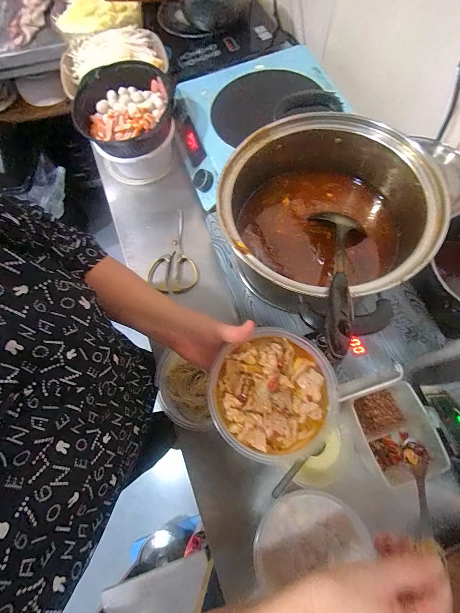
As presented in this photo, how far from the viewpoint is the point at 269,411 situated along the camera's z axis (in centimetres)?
32.8

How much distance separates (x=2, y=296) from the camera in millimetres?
232

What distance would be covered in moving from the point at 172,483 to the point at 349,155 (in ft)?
3.851

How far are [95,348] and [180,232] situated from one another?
353 millimetres

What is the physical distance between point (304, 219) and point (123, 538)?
110.9cm

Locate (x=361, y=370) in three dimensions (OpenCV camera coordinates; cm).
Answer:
(19.5, 9.5, 43.1)

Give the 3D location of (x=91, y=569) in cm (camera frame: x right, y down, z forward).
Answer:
(-40.6, 77.0, 85.5)

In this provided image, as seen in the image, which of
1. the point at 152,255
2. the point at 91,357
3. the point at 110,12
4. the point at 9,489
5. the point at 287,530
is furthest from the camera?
the point at 110,12

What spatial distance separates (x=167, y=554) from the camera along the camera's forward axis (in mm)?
899

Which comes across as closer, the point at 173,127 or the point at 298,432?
the point at 298,432

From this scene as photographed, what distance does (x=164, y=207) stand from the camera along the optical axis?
2.089ft

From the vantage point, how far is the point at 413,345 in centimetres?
43.6

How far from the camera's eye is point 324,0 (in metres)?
0.736

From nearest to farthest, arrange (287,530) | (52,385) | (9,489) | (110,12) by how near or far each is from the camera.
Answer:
(9,489) → (52,385) → (287,530) → (110,12)

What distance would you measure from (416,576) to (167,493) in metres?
1.019

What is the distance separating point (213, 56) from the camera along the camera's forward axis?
0.692 metres

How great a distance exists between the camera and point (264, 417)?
32.7cm

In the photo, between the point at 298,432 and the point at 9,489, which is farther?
the point at 298,432

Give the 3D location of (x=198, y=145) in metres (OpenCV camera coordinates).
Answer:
(-0.066, -0.336, 0.608)

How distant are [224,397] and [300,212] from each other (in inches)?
12.01

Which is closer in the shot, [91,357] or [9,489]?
[9,489]

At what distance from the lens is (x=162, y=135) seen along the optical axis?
55.3 cm

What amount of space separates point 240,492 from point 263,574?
109 millimetres
